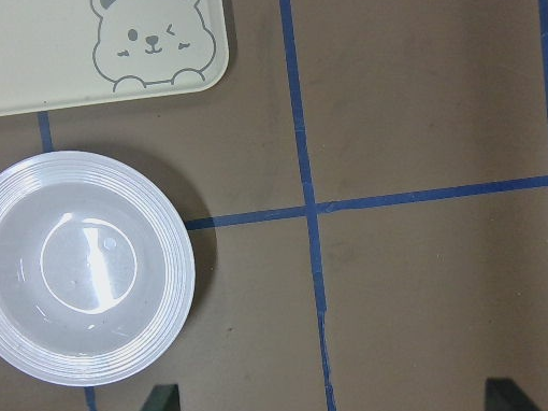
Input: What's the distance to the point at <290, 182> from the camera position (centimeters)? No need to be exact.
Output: 48
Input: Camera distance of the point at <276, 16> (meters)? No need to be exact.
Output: 0.47
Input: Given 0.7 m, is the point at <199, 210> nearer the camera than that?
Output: yes
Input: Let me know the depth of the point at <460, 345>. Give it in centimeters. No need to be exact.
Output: 49
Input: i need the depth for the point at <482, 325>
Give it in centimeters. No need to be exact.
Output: 49
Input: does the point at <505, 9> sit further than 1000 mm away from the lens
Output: no
